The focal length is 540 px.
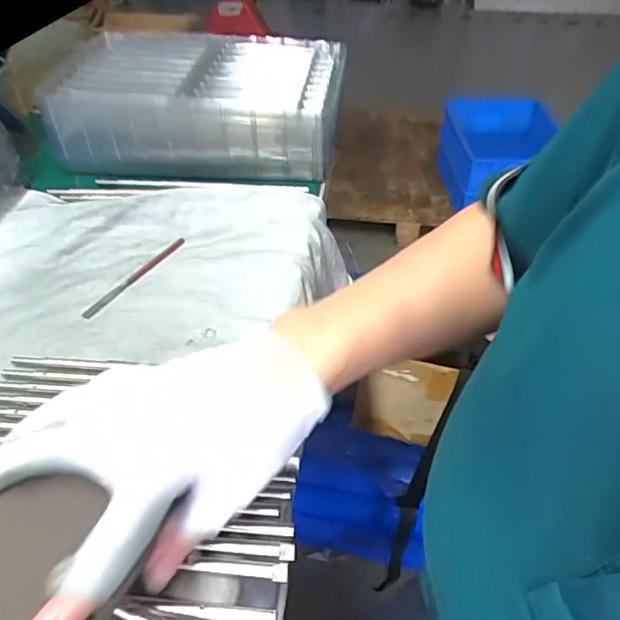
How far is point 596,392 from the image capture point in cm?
18.3

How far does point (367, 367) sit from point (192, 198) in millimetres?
268

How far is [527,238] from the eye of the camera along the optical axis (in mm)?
281

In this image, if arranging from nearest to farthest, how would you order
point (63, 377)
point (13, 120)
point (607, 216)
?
point (607, 216), point (63, 377), point (13, 120)

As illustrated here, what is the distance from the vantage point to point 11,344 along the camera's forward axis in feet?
1.28

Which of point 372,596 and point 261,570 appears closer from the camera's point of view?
point 261,570

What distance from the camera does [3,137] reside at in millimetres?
519

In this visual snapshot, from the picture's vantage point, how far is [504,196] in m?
0.32

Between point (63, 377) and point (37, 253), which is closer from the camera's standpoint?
point (63, 377)

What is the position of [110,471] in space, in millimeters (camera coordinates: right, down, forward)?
(-87, 70, 235)

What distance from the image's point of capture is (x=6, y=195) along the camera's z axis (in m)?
0.53

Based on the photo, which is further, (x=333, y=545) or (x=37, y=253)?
(x=333, y=545)

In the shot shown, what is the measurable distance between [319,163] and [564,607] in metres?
0.44

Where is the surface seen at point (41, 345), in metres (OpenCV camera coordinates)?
(-0.192, 0.026, 0.387)

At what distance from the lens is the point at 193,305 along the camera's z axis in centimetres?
40.6

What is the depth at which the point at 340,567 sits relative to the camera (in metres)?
0.95

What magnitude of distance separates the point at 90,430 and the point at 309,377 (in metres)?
0.10

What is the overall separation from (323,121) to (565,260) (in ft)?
1.10

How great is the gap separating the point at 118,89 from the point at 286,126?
174 millimetres

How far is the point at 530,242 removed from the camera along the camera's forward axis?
278mm

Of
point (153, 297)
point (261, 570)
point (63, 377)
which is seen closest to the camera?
point (261, 570)

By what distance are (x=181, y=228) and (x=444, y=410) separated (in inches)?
14.43

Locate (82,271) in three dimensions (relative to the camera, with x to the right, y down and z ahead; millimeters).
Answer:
(-187, -32, 445)
